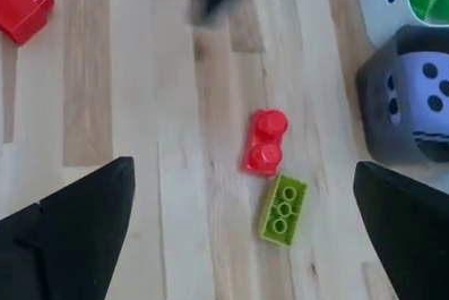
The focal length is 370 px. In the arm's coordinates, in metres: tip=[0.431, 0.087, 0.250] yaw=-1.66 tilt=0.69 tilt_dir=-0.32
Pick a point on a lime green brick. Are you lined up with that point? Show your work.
Lime green brick: at (285, 208)
Going straight down, the gripper lands at: (172, 212)
Offset right in the image ~ 0.109 m
Offset up in the image ~ 0.005 m
Image right, in the arm's axes = (cos(yaw), sin(yaw)) = (cos(-1.66), sin(-1.66)) = (-0.089, -0.996)
Image up, in the arm's axes = (-sin(yaw), cos(yaw)) = (0.996, -0.089)
Move = offset right * image right + offset up * image up = 0.109 * (-0.089, -0.996) + 0.005 * (0.996, -0.089) = (-0.005, -0.109) m
Target = tip + move = (0.431, 0.087) + (-0.005, -0.109) = (0.426, -0.022) m
Distance to move = sqrt((-0.005)**2 + (-0.109)**2) = 0.109 m
Lined up (within 0.02 m)? 0.109 >= 0.02, so no
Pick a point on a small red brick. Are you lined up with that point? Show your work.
Small red brick: at (267, 142)
Going straight down, the gripper lands at: (172, 212)
Offset right in the image ~ 0.087 m
Offset up in the image ~ 0.066 m
Image right, in the arm's axes = (cos(yaw), sin(yaw)) = (cos(-1.66), sin(-1.66)) = (-0.089, -0.996)
Image up, in the arm's axes = (-sin(yaw), cos(yaw)) = (0.996, -0.089)
Move = offset right * image right + offset up * image up = 0.087 * (-0.089, -0.996) + 0.066 * (0.996, -0.089) = (0.058, -0.093) m
Target = tip + move = (0.431, 0.087) + (0.058, -0.093) = (0.489, -0.006) m
Distance to move = sqrt(0.058**2 + (-0.093)**2) = 0.110 m
Lined up (within 0.02 m)? 0.110 >= 0.02, so no
